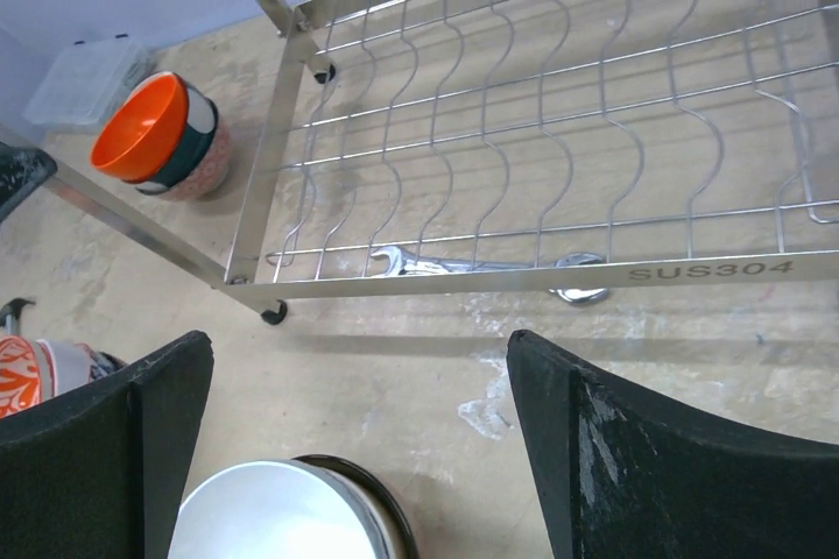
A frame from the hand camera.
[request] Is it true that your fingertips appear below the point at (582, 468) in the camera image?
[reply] No.
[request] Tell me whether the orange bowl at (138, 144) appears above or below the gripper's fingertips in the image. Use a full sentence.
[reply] In the image, the orange bowl at (138, 144) is above the gripper's fingertips.
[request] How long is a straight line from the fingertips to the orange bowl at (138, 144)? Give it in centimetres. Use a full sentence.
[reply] The gap between the jaw tips and the orange bowl at (138, 144) is about 36.4 cm.
